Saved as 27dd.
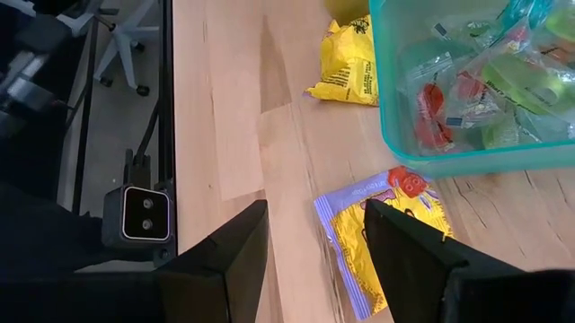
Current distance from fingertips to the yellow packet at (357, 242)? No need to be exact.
About 94 mm
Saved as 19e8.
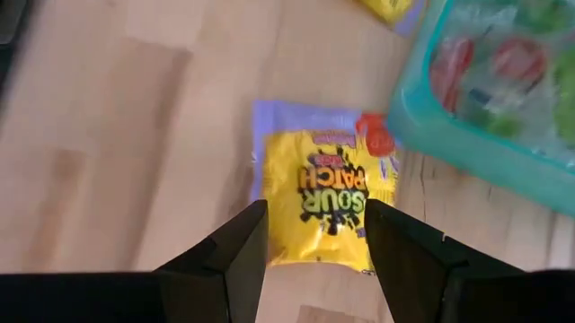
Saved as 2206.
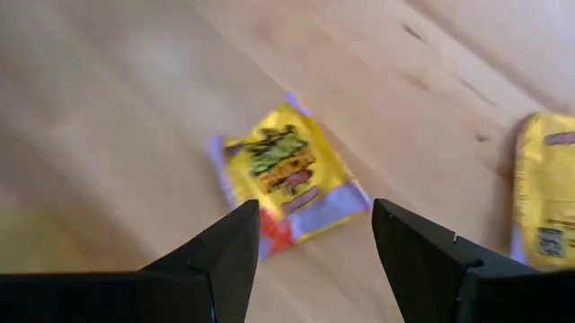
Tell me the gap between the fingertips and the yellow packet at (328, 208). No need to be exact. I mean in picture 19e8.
About 30 mm
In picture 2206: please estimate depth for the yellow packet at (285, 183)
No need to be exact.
About 170 mm
